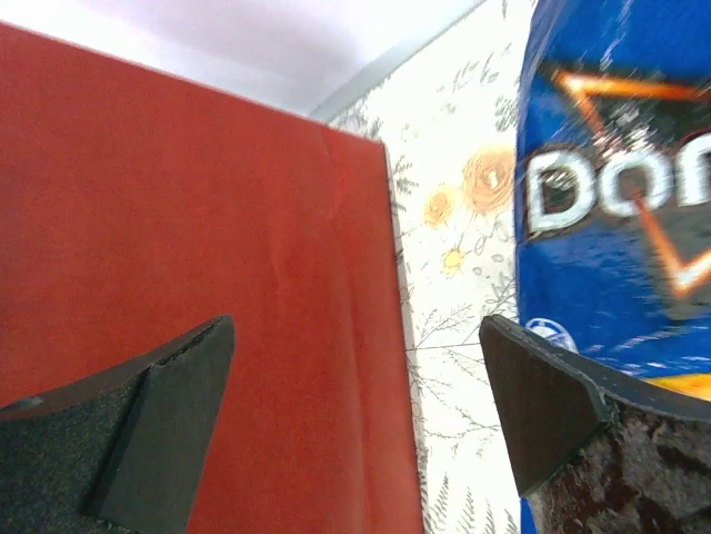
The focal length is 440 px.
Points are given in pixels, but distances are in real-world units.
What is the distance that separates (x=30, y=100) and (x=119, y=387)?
0.162 meters

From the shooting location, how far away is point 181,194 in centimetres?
21.5

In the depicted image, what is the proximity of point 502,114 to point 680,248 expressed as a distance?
0.421 feet

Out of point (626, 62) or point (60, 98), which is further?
point (60, 98)

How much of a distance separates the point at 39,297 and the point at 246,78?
290 millimetres

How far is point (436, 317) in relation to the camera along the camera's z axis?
274 millimetres

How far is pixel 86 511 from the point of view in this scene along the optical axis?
72 millimetres

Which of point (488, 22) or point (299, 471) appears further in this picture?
point (488, 22)

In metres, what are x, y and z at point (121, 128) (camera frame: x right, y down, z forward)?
(-0.112, -0.067, 0.202)

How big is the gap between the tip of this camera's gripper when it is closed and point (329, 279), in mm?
118

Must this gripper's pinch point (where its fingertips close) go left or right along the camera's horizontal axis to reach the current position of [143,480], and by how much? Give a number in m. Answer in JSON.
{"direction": "left", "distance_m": 0.044}

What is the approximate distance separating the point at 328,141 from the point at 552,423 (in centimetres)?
23.9

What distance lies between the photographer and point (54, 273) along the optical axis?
17.2 centimetres

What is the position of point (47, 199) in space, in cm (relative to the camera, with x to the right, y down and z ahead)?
(-12.8, -3.0, 17.6)

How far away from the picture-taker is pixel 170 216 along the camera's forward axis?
0.684ft

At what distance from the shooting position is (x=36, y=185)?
0.174 metres

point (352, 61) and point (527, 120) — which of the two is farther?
point (352, 61)

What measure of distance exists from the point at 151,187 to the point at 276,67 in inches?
8.66

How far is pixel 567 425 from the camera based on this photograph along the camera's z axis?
0.089 m

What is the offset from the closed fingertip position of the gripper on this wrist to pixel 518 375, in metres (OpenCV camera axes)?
(0.043, 0.009, -0.033)

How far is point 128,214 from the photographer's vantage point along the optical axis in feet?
0.641

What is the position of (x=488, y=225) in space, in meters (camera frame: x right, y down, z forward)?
(0.072, -0.026, 0.245)

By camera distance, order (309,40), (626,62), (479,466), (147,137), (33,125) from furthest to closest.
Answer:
(309,40), (479,466), (147,137), (33,125), (626,62)

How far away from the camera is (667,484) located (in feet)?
0.200

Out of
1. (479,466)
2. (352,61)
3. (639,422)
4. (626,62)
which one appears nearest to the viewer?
(639,422)

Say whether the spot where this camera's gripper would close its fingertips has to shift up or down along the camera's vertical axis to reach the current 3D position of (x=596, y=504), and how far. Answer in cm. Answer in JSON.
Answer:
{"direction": "down", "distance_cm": 2.4}
